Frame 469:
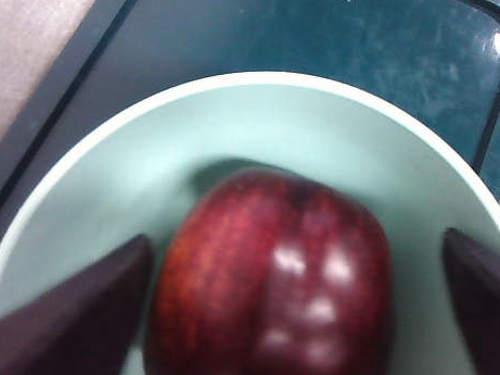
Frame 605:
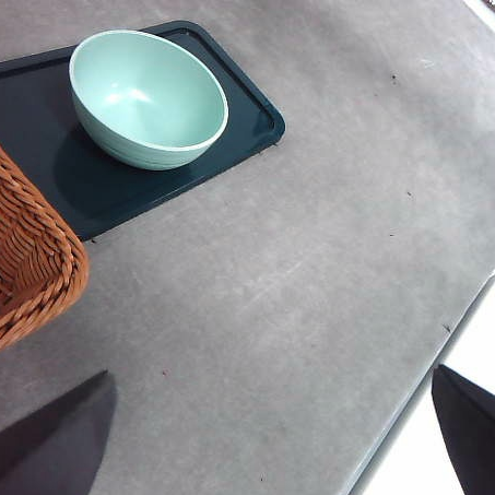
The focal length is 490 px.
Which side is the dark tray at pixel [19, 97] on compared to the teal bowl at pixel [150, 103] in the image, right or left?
left

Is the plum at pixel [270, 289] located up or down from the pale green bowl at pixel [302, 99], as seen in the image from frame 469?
down

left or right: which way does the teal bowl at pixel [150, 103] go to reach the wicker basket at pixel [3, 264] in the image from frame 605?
left

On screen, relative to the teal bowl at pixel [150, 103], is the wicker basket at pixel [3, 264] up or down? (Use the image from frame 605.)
down

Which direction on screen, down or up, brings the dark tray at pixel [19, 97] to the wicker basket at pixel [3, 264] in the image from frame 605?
down

